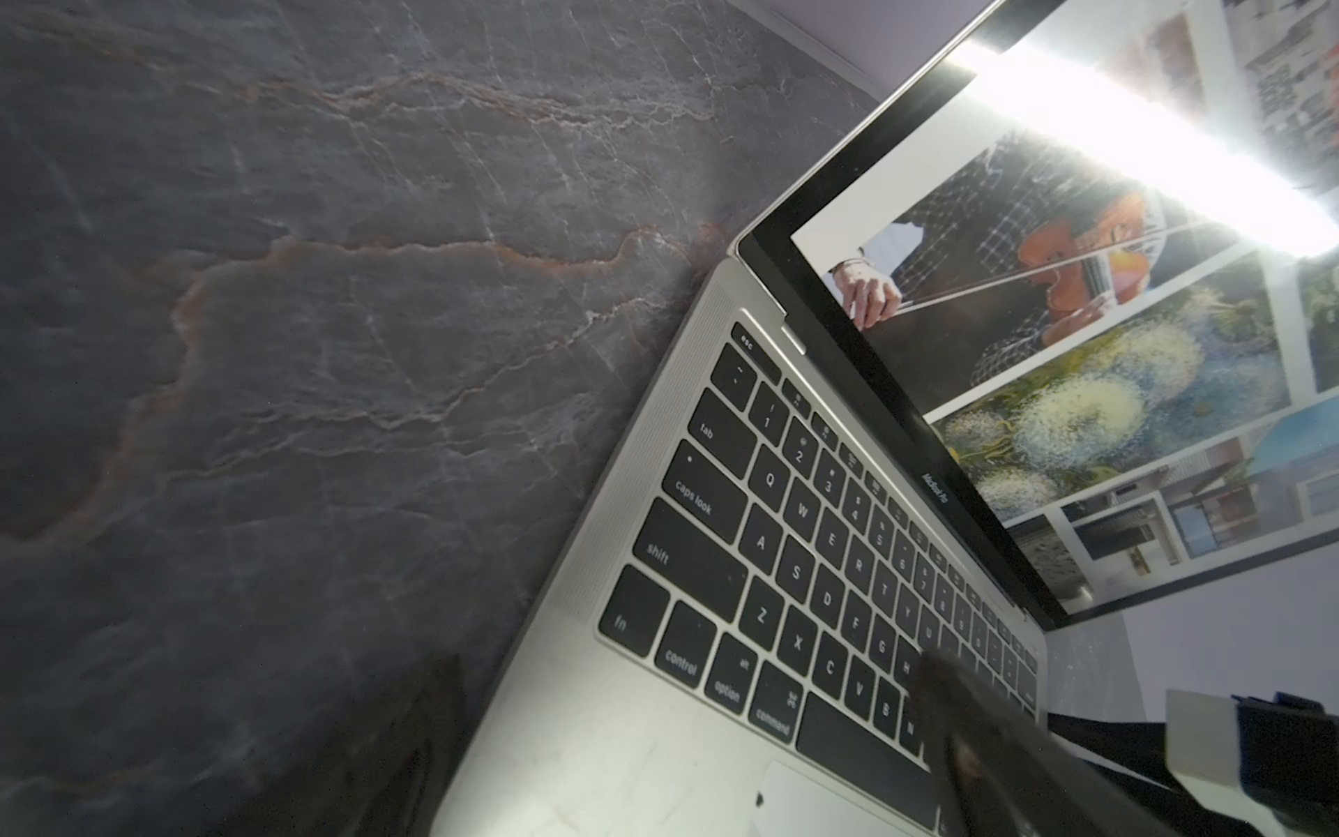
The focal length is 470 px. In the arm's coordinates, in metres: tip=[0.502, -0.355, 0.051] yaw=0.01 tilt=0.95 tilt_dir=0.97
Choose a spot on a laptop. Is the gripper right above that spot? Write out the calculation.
Laptop: pixel (616, 760)
Going straight down, the gripper lands at: (611, 657)
Error right in the image ≈ 0.002 m
Error up in the image ≈ -0.021 m
Image right, in the arm's axes = (cos(yaw), sin(yaw)) = (cos(0.01), sin(0.01)) = (1.000, 0.010)
Image up, in the arm's axes = (-sin(yaw), cos(yaw)) = (-0.010, 1.000)
Move = error right × image right + error up × image up = 0.002 × (1.000, 0.010) + (-0.021) × (-0.010, 1.000) = (0.002, -0.021) m
New position = tip + move = (0.502, -0.355) + (0.002, -0.021) = (0.504, -0.376) m
Length of the move = √(0.002² + (-0.021)²) = 0.021 m
Lined up (within 0.02 m)? 0.021 ≥ 0.02, so no
